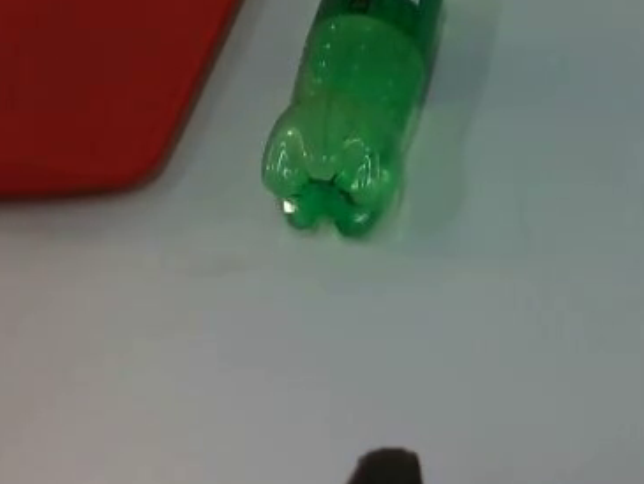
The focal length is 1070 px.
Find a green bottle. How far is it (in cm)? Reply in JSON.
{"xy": [339, 140], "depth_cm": 48.4}
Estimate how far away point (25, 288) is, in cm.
49.6
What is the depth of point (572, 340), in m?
0.467
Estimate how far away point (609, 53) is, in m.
0.586
